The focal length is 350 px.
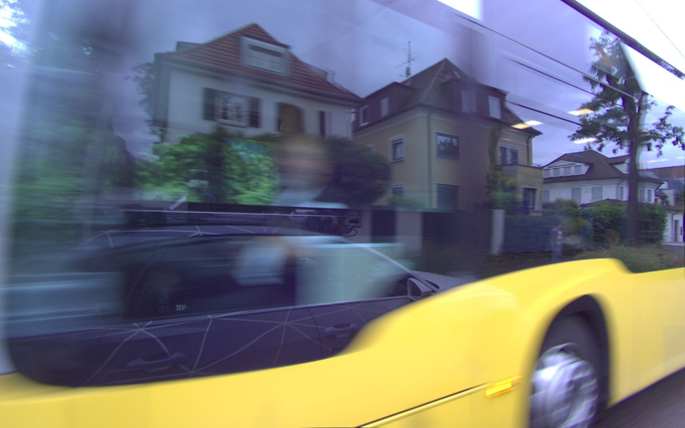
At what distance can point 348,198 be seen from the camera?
154 cm

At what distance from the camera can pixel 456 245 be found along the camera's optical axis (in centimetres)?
153

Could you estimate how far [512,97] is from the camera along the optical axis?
5.58ft

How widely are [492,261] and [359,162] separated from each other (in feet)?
4.38

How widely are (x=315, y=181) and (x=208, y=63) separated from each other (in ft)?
2.36

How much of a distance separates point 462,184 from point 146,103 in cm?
125

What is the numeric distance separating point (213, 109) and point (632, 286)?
2.96 meters

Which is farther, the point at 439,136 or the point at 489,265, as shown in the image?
the point at 489,265

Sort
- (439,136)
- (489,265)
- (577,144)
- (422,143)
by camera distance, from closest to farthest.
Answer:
(439,136) < (422,143) < (489,265) < (577,144)

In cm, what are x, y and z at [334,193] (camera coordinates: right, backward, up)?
(-4, -140, 9)

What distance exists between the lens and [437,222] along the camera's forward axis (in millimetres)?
1398

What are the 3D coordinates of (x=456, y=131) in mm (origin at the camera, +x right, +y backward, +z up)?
(489, -1545, 359)

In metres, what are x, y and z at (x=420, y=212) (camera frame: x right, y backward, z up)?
(0.34, -1.60, 0.02)

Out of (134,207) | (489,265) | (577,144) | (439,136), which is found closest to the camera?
(134,207)

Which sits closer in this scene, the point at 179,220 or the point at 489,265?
the point at 179,220

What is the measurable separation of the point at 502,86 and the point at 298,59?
1130mm

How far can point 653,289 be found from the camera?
271cm

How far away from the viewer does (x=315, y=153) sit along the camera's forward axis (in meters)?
1.43

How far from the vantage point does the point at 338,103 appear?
1.24 m

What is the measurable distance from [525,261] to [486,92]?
1.03 meters

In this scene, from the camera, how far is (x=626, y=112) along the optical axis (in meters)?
2.48

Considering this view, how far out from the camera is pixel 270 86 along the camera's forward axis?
1.13m

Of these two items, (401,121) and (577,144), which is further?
(577,144)
